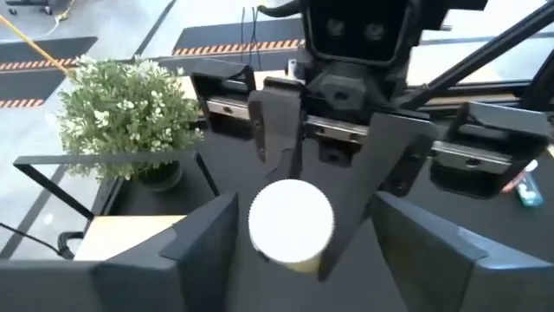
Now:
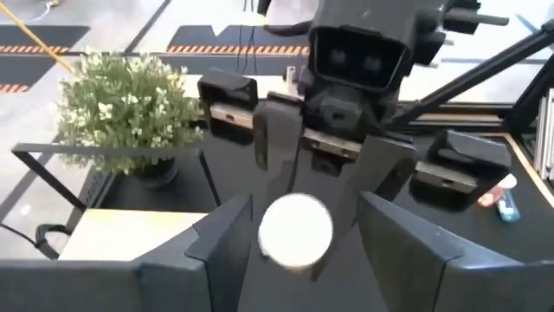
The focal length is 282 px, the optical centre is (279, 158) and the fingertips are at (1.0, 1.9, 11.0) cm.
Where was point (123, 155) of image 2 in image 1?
[123, 161]
